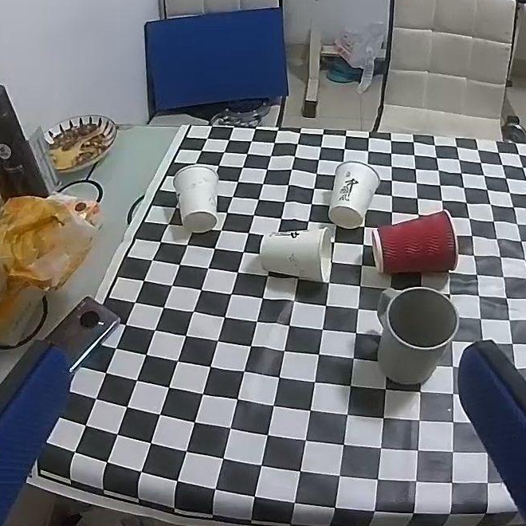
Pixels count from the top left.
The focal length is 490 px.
Q1. If this photo were mirrored horizontally, which would appear on the right, the phone or the red ribbed paper cup at pixel (x=414, y=241)?
(A) the red ribbed paper cup
(B) the phone
A1. (B)

Q2. Would a robot that believes the phone is further left than the white paper cup at pixel (x=297, y=252) in this view be mistaken?
(A) no
(B) yes
A2. (A)

Q3. If the image were cropped to keep only x < width / 2, would the red ribbed paper cup at pixel (x=414, y=241) be cut out?
(A) yes
(B) no
A3. (A)

